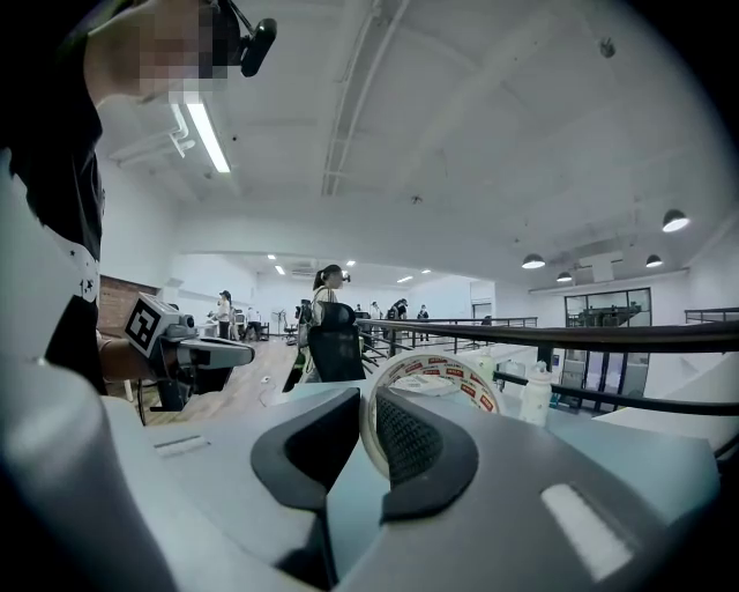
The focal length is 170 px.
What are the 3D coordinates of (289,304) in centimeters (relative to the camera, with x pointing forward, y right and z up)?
(536.7, -259.1, -17.0)

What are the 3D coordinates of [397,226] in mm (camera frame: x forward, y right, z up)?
(3425, 591, 1517)

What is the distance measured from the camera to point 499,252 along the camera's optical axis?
4.20m

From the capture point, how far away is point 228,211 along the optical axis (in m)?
2.50

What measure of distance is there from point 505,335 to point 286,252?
3.22 meters

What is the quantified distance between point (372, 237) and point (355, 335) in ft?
8.45

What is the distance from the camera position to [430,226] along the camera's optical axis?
359.3 centimetres

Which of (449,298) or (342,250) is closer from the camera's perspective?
(342,250)

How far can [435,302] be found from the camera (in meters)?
5.21

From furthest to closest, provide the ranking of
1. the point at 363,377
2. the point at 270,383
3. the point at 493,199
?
1. the point at 493,199
2. the point at 270,383
3. the point at 363,377

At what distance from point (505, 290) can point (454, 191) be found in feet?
11.18

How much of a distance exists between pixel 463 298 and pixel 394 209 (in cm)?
324.5

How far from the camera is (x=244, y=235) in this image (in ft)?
8.68

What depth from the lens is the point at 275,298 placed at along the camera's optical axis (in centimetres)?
526.1

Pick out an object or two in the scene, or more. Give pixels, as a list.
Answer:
- roll [445,371]

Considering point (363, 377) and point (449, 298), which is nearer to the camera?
point (363, 377)

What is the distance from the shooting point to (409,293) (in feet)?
18.24

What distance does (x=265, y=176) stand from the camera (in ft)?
7.74
